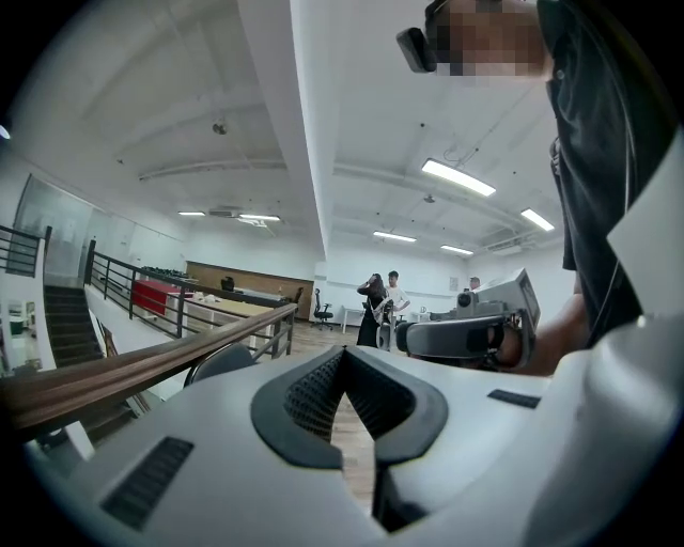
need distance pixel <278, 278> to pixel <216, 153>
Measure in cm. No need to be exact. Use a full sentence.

Pixel <278, 278> and pixel <216, 153> sit about 406 centimetres from each other.

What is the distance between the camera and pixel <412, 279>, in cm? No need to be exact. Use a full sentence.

The estimated depth of pixel <412, 279> from the camera is 568 centimetres.

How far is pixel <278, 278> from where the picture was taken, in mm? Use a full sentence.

In this image, the depth of pixel <278, 278> is roughly 5392 millimetres.

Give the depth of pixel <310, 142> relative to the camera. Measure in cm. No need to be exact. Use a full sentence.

Pixel <310, 142> has a depth from the camera of 103 centimetres.

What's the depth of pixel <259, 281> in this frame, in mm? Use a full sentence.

Along the camera's viewing axis, pixel <259, 281> is 5325 millimetres out.

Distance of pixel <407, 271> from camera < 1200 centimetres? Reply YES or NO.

YES.

